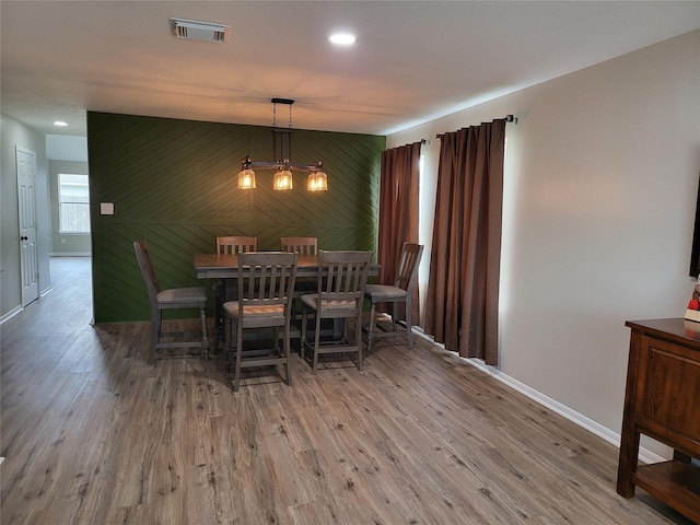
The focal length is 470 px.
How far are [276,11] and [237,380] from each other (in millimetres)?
2493

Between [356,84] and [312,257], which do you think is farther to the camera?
[312,257]

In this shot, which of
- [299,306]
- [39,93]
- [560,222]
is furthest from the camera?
[299,306]

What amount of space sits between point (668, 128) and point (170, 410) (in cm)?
350

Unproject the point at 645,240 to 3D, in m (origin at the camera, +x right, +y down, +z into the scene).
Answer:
(1.70, -0.13, 2.68)

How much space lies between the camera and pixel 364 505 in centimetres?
221

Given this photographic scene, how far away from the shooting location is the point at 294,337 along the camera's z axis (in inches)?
183

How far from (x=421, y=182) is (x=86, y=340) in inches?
154

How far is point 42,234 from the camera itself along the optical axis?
23.0ft

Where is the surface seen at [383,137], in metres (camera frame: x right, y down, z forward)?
(0.45, -1.70, 6.32)

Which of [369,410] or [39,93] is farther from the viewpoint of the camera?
[39,93]

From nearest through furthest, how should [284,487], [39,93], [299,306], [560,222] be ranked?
[284,487], [560,222], [39,93], [299,306]

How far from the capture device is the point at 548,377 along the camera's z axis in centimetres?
342

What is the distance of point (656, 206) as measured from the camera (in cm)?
262

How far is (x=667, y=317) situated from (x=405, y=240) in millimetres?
3195

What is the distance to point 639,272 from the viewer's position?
8.95 ft

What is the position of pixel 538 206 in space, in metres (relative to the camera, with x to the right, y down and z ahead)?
(1.42, -0.43, 3.52)

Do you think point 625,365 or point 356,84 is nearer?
point 625,365

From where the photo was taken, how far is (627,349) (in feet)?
9.10

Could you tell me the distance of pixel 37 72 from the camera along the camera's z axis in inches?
140

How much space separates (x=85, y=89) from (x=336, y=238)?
330cm

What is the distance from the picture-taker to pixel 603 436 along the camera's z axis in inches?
115

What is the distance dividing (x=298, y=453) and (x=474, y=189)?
2621 millimetres
